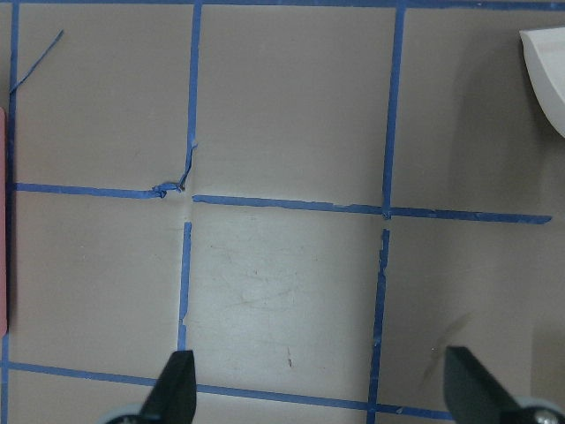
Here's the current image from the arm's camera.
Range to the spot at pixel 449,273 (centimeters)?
47.8 centimeters.
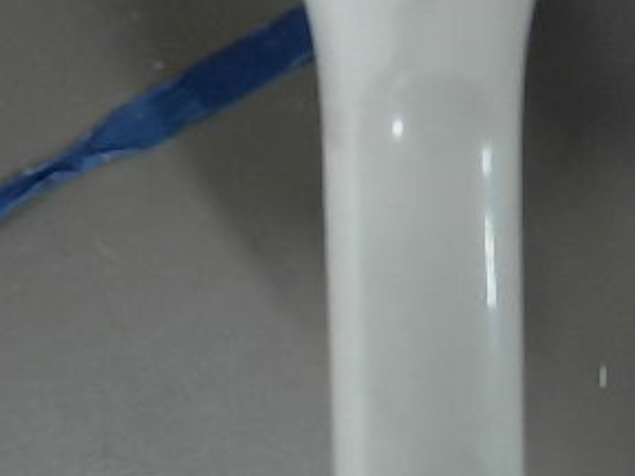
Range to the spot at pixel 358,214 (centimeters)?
12.4 centimeters.
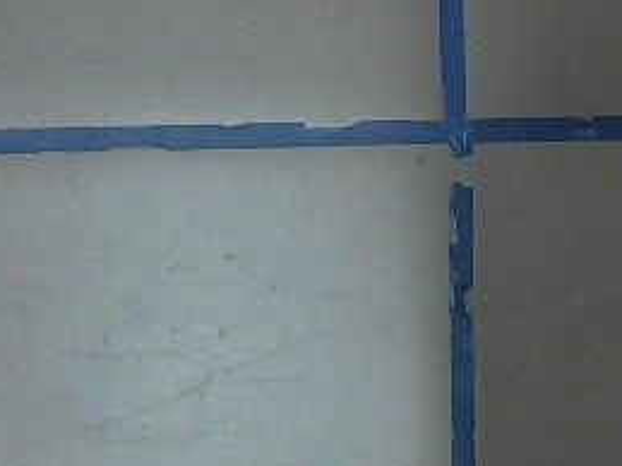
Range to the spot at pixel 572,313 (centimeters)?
46.4 centimeters.
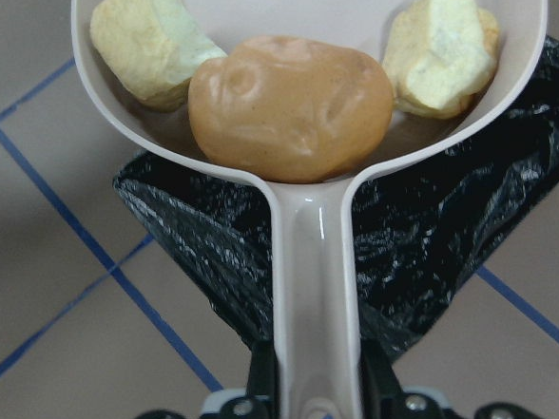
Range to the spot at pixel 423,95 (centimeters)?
21.1 centimeters.
